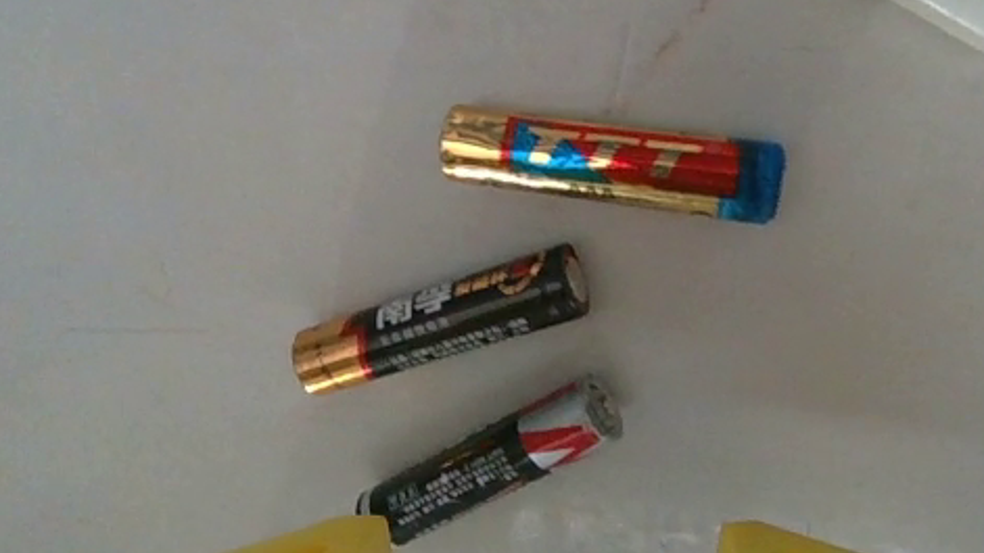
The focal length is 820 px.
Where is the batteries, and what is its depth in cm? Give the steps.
Location: (439, 316)
Edge pixels: (293, 368), (584, 276)
Apparent span = √((584 − 293)² + (368 − 276)²) = 305 px
Actual span ≈ 4.4 cm
Distance = focal length × actual span ÷ apparent span = 820 × 4.4 ÷ 305 = 11.8 cm
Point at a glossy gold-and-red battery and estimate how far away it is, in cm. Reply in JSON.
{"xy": [611, 163], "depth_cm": 9.9}
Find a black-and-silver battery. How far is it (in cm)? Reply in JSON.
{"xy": [496, 464], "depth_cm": 11.4}
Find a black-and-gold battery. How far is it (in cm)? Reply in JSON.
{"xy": [383, 339], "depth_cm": 11.3}
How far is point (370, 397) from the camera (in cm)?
12.6
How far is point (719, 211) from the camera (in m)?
0.099
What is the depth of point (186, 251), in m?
0.127
